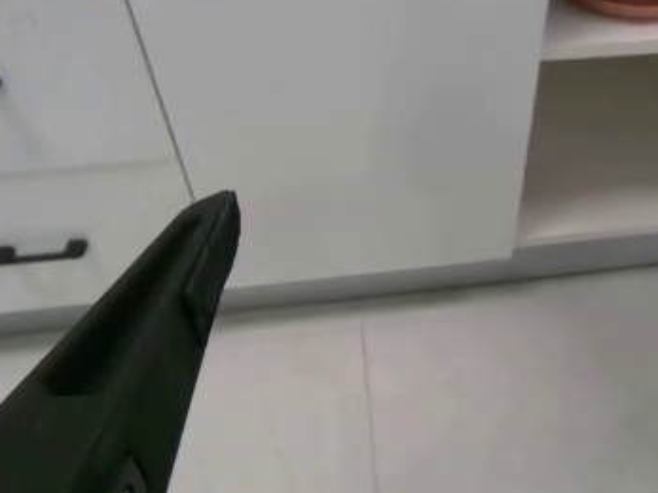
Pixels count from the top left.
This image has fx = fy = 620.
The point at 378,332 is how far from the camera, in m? 0.900
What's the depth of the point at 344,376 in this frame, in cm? 85.9
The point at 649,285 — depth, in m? 0.899
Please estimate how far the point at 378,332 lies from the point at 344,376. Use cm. 8.3
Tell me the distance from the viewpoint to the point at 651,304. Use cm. 87.4
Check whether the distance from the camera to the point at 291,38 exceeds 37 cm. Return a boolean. True
